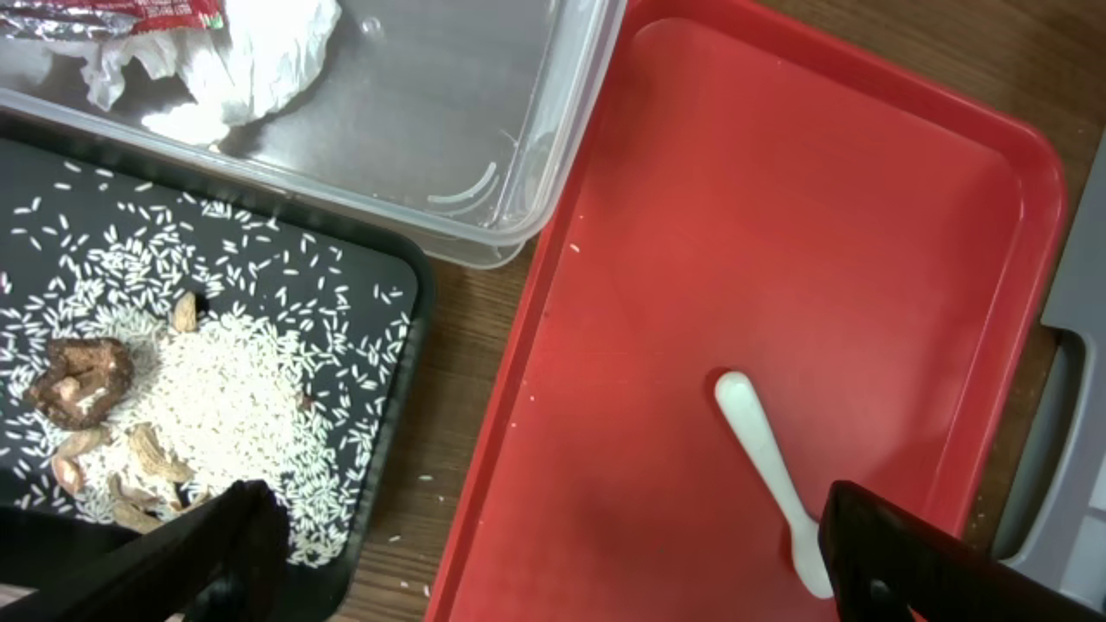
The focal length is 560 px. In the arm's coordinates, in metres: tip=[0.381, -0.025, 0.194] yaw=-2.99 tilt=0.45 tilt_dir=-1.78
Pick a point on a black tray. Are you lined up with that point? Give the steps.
Black tray: at (47, 543)
Where the gripper would land: (488, 360)
Gap right in the picture ≈ -0.203 m
Gap up in the picture ≈ -0.081 m
Picture right, in the arm's axes = (cos(yaw), sin(yaw)) = (cos(-2.99), sin(-2.99)) = (-0.989, -0.151)
Picture up, in the arm's axes = (-sin(yaw), cos(yaw)) = (0.151, -0.989)
Move = gap right × picture right + gap up × picture up = -0.203 × (-0.989, -0.151) + (-0.081) × (0.151, -0.989) = (0.189, 0.111) m
New position = tip + move = (0.381, -0.025) + (0.189, 0.111) = (0.570, 0.086) m
Length of the move = √(0.189² + 0.111²) = 0.219 m
Lined up (within 0.02 m)? 0.219 ≥ 0.02, so no
